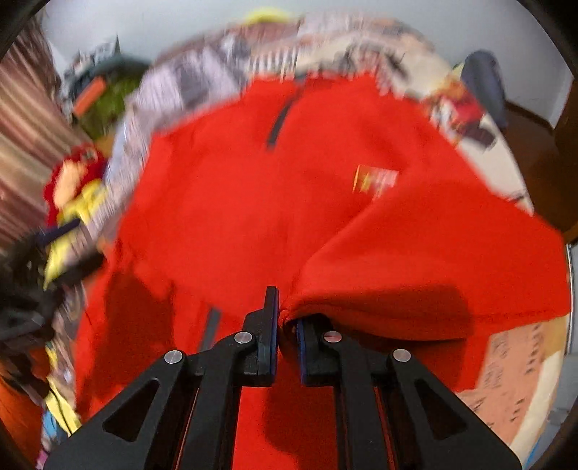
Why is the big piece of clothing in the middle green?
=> It's actually red.
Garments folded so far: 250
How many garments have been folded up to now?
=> 250 garments
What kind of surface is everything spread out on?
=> A colorful patterned fabric
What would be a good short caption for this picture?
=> Black gripper reaching over a red garment
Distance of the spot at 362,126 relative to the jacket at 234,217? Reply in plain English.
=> The jacket at 234,217 and the spot at 362,126 sit about 6 inches from each other.
